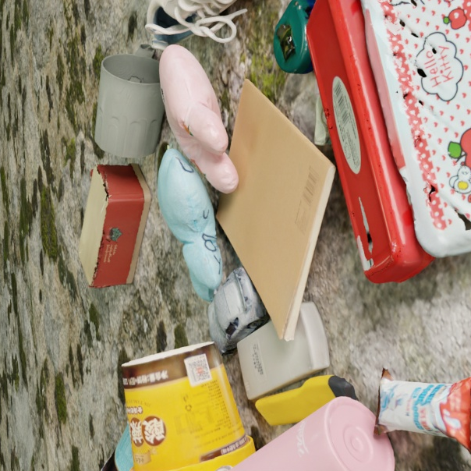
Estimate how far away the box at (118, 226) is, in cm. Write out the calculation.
Edges: (125, 165), (103, 287)
Actual size ≈ 17.2 cm
Size in the image = √((125 − 103)² + (287 − 165)²) = 124 px
Focal length ≈ 720 px
Depth = focal length × actual size / size in the image = 720 × 17.2 / 124 = 99.9 cm
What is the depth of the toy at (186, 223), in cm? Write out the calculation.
Edges: (165, 151), (217, 288)
Actual size ≈ 14.9 cm
Size in the image = √((217 − 165)² + (288 − 151)²) = 147 px
Depth = focal length × actual size / size in the image = 720 × 14.9 / 147 = 73.0 cm
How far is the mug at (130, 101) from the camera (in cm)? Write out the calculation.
Edges: (142, 44), (131, 158)
Actual size ≈ 14.2 cm
Size in the image = √((142 − 131)² + (158 − 44)²) = 115 px
Depth = focal length × actual size / size in the image = 720 × 14.2 / 115 = 88.9 cm
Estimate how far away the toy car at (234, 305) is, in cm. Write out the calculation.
Edges: (209, 334), (257, 292)
Actual size ≈ 6.1 cm
Size in the image = √((257 − 209)² + (334 − 292)²) = 64 px
Depth = focal length × actual size / size in the image = 720 × 6.1 / 64 = 68.6 cm
